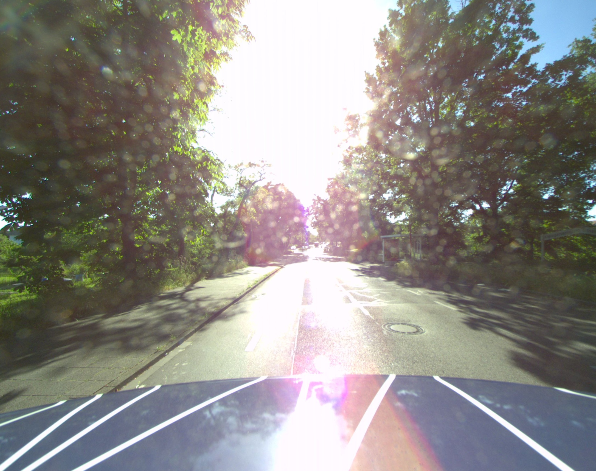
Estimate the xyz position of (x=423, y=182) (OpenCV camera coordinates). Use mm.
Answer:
(6802, -2847, 13441)

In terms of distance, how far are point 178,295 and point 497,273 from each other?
12620mm

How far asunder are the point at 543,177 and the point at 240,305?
1127 centimetres

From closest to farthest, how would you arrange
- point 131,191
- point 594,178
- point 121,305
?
point 121,305
point 131,191
point 594,178

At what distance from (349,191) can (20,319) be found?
25.4 m

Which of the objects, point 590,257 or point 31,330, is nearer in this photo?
point 31,330

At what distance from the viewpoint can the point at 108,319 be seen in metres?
5.85

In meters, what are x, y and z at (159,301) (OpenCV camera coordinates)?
(-4.26, 2.04, 7.76)

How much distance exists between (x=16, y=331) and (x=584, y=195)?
784 inches

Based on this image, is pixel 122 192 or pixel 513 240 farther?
pixel 513 240

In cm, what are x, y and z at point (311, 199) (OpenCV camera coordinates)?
(271, -679, 4883)

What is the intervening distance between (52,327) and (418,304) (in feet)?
28.2

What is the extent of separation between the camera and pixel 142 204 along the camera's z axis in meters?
12.0

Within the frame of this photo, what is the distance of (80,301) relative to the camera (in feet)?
20.9

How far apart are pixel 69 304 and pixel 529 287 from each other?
43.2 feet

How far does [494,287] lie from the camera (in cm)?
884

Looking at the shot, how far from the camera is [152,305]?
7217 mm

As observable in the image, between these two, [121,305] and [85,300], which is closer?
[85,300]

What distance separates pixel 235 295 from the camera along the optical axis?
28.6ft

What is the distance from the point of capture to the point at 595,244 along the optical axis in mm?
16688

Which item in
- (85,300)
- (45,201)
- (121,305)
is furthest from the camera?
(45,201)

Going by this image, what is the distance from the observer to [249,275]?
14.7 m

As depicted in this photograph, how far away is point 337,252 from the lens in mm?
48106
